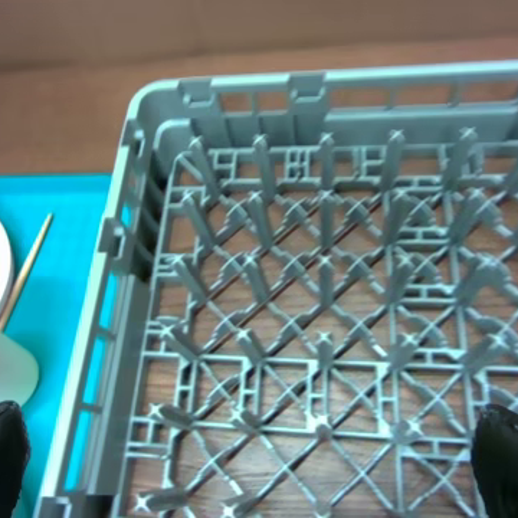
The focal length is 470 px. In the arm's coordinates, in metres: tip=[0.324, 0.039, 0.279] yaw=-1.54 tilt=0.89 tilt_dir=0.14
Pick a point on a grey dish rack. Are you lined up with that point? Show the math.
Grey dish rack: pixel (406, 239)
Spot straight below the gripper: (298, 468)
Error right in the picture ≈ 0.100 m
Error up in the picture ≈ 0.180 m
Picture right, in the arm's axes = (cos(yaw), sin(yaw)) = (cos(-1.54), sin(-1.54)) = (0.031, -1.000)
Picture up, in the arm's axes = (-sin(yaw), cos(yaw)) = (1.000, 0.031)
Move = error right × picture right + error up × picture up = 0.100 × (0.031, -1.000) + 0.180 × (1.000, 0.031) = (0.183, -0.094) m
New position = tip + move = (0.324, 0.039) + (0.183, -0.094) = (0.507, -0.055) m
Distance to move = √(0.183² + (-0.094)²) = 0.206 m
Lined up (within 0.02 m)? 0.206 ≥ 0.02, so no
